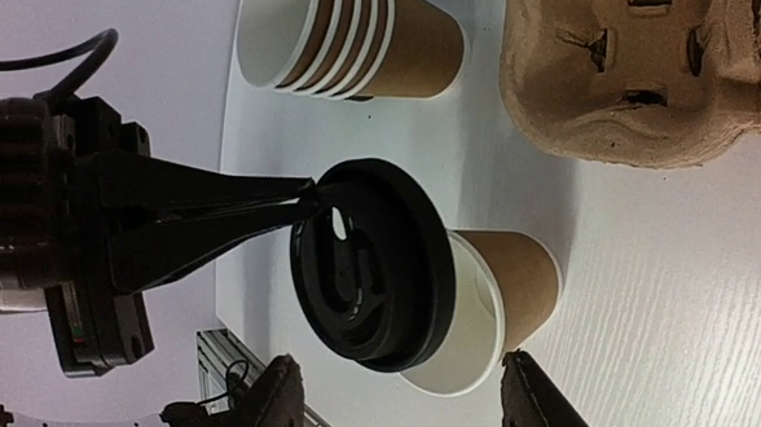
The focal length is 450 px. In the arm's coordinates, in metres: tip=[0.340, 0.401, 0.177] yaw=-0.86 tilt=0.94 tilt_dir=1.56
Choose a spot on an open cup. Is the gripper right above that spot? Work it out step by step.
Open cup: pixel (518, 281)
Where the gripper would land: (637, 264)
Error right in the image ~ -0.042 m
Error up in the image ~ -0.001 m
Image right, in the arm's axes = (cos(yaw), sin(yaw)) = (cos(-0.86), sin(-0.86)) = (0.652, -0.758)
Image up, in the arm's axes = (-sin(yaw), cos(yaw)) = (0.758, 0.652)
Move = error right * image right + error up * image up = -0.042 * (0.652, -0.758) + (-0.001) * (0.758, 0.652) = (-0.028, 0.031) m
New position = tip + move = (0.340, 0.401) + (-0.028, 0.031) = (0.312, 0.432) m
Distance to move = sqrt((-0.028)**2 + 0.031**2) = 0.042 m
Lined up (within 0.02 m)? 0.042 >= 0.02, so no
